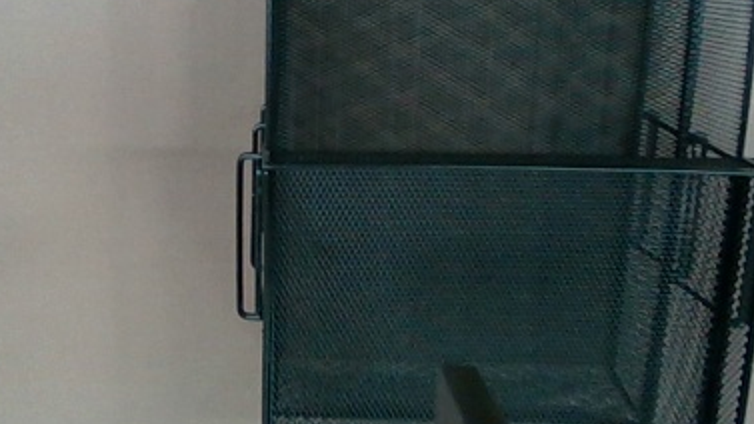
the basket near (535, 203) separation from fingertips: 16.1 inches.
